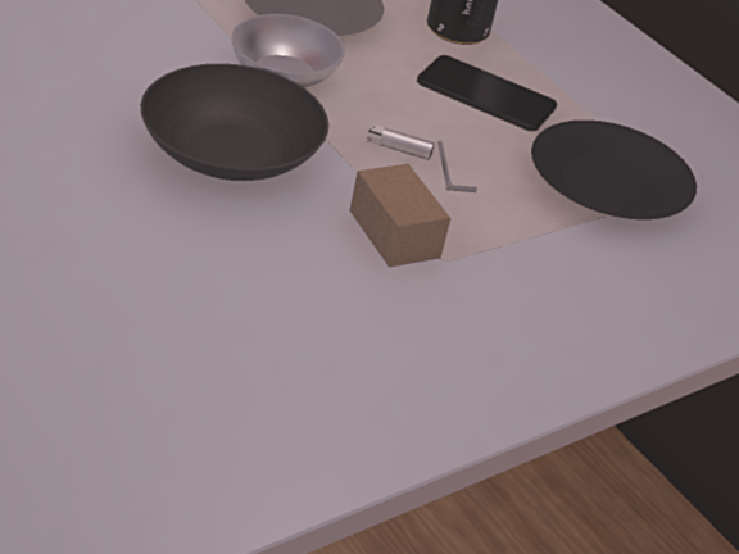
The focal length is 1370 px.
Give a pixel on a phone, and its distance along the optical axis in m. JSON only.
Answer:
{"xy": [488, 92], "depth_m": 1.461}

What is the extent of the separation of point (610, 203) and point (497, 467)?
0.372m

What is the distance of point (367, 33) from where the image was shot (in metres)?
1.531

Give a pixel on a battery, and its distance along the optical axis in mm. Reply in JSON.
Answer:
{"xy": [400, 141], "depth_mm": 1350}

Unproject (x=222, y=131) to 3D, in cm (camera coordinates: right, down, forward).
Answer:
(-14.3, -14.1, 133.3)

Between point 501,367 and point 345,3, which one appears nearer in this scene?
point 501,367

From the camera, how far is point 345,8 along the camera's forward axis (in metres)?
1.560

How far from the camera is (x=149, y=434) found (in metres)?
1.022

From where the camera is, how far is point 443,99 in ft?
4.763

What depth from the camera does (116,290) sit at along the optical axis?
44.78 inches

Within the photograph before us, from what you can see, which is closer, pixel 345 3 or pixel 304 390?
pixel 304 390

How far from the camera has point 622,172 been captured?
1394 millimetres

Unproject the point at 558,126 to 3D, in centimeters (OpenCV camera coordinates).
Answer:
(19.3, -15.4, 140.7)

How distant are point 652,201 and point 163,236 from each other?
0.488 meters

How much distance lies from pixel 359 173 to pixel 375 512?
0.350 m

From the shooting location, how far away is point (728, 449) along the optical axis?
1.887m

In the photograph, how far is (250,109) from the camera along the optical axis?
4.448ft

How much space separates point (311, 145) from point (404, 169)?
0.103 metres
